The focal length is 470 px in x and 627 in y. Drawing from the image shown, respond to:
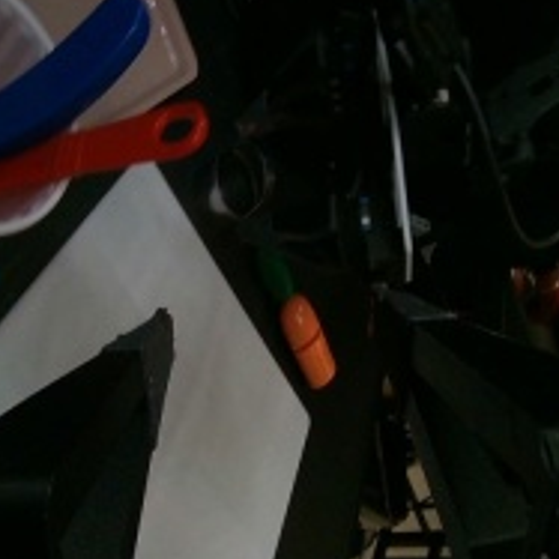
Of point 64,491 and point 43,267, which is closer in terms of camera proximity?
point 64,491

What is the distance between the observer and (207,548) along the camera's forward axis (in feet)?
1.262

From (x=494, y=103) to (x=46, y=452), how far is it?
0.306 meters

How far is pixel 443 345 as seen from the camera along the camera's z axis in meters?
0.105

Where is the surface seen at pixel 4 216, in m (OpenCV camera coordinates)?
(-0.137, -0.023, 0.223)

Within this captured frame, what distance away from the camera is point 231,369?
1.457 ft

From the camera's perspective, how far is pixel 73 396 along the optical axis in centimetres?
9.3

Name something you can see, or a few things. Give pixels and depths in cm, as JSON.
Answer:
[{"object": "blue utensil", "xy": [49, 91], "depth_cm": 21.8}]

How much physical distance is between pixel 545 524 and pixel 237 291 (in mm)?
403

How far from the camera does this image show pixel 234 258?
1.563ft

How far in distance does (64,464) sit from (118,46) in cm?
18.1

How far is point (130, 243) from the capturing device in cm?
37.9

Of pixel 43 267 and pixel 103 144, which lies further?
pixel 43 267

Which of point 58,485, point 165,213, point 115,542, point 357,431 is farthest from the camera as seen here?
point 357,431

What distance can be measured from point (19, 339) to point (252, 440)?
0.226 meters

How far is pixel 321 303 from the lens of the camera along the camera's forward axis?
1.933 ft

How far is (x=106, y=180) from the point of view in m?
0.371

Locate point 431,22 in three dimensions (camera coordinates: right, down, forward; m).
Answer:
(0.076, -0.096, 0.230)
